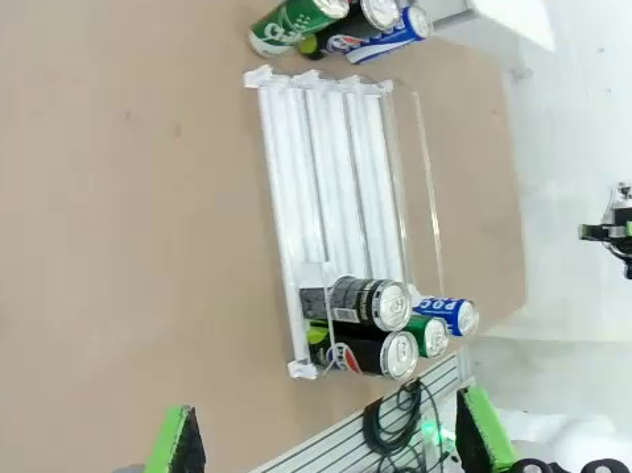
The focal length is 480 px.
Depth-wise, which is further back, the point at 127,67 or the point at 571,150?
The point at 571,150 is further away.

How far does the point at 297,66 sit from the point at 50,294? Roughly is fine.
roughly 427 millimeters

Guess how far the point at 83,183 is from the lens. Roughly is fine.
Roughly 422 millimeters from the viewpoint.

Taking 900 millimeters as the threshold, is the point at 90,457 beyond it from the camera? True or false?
False

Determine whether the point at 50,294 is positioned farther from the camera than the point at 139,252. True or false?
False

